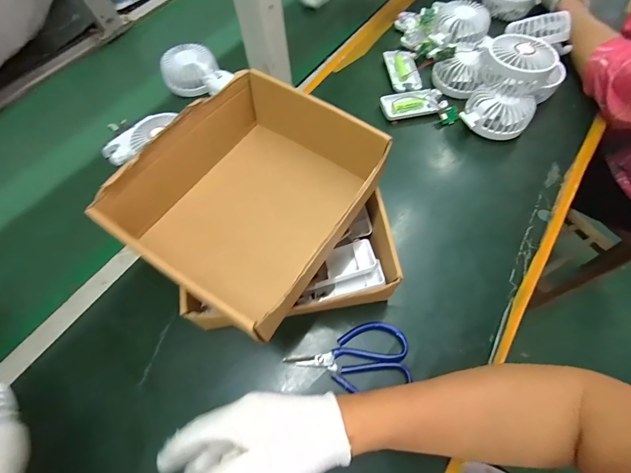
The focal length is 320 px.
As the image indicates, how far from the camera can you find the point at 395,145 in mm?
481

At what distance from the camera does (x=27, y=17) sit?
0.566 metres

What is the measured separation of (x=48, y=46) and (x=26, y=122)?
0.160 m

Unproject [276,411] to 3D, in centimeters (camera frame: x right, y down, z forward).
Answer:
(-3.2, 14.4, 26.6)

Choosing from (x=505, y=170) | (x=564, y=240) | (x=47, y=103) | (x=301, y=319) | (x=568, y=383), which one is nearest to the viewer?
(x=568, y=383)

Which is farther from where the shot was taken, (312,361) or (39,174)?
(39,174)

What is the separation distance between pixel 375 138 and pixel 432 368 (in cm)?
24.4

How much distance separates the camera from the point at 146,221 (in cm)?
31.8

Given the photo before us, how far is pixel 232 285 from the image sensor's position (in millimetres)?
302

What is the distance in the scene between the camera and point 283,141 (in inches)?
14.68

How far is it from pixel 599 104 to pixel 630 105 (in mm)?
45

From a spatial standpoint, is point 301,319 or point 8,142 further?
point 8,142

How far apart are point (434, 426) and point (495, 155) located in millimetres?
374

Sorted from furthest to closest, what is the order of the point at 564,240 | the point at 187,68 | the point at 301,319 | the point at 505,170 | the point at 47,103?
the point at 564,240 → the point at 47,103 → the point at 187,68 → the point at 505,170 → the point at 301,319

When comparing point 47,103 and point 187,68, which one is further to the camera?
point 47,103

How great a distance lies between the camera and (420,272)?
1.238 ft

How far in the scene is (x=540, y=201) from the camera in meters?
0.426

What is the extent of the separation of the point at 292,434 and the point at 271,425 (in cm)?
1.8

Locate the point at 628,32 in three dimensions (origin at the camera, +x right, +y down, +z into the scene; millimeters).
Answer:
(475, -309, 490)

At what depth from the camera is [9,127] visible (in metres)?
0.556

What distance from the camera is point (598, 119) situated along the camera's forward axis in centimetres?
48.4

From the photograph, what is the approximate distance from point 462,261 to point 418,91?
10.82 inches

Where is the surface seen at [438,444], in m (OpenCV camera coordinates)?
(0.100, 0.170, 0.264)
